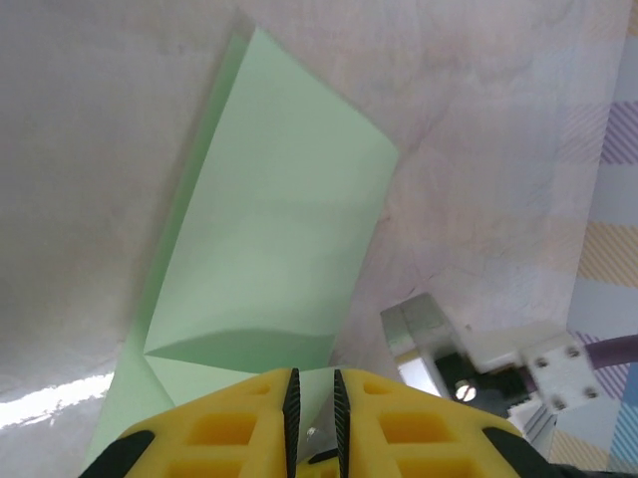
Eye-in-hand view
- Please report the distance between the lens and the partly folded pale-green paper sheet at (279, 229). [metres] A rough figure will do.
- 0.15m.
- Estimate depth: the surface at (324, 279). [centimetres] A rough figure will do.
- 17cm.
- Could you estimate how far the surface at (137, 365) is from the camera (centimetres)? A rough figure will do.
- 12cm.
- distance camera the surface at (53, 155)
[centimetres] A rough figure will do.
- 9cm.
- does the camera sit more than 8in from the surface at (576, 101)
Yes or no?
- Yes.
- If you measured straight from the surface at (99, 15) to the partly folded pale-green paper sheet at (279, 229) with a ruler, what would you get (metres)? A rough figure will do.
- 0.08m.
